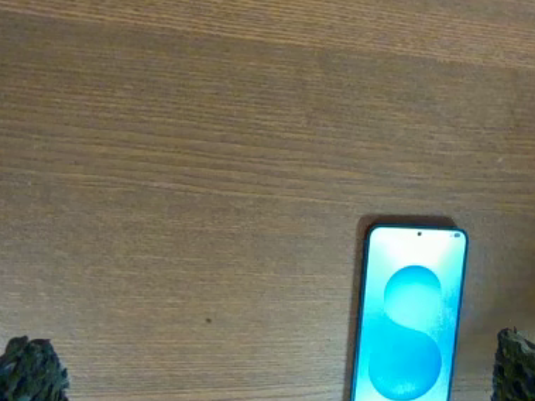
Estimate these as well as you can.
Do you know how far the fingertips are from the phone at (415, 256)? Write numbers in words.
Twenty-five centimetres
